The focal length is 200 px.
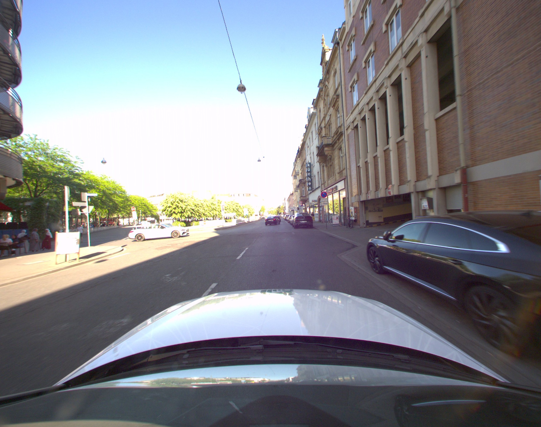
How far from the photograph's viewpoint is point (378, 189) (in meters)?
13.1

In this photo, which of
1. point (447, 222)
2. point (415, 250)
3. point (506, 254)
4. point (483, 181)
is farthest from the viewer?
point (483, 181)

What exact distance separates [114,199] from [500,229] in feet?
196

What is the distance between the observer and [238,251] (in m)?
8.71

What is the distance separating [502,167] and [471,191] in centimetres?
110

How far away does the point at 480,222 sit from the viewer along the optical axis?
104 inches

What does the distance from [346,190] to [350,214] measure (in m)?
2.46

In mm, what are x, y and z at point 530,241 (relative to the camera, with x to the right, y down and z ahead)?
(2606, 292, 2061)

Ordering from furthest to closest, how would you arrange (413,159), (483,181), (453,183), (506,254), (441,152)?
(413,159) → (441,152) → (453,183) → (483,181) → (506,254)

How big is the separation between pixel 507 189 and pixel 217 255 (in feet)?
30.7

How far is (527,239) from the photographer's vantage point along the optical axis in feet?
6.89

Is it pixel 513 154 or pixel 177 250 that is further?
pixel 177 250

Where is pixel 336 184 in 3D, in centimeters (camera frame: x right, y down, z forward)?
(651, -288, 2113)

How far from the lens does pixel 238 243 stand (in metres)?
11.2

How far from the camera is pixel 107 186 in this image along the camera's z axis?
4570 cm

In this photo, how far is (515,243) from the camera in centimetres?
213

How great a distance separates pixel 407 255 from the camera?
11.8ft

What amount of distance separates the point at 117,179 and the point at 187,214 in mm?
32506

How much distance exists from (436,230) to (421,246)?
0.35 metres

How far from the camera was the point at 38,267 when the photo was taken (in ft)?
25.8

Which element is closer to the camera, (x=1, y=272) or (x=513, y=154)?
(x=513, y=154)

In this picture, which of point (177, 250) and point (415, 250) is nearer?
point (415, 250)

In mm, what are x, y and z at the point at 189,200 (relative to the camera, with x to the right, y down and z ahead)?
(-18356, -2563, 43675)
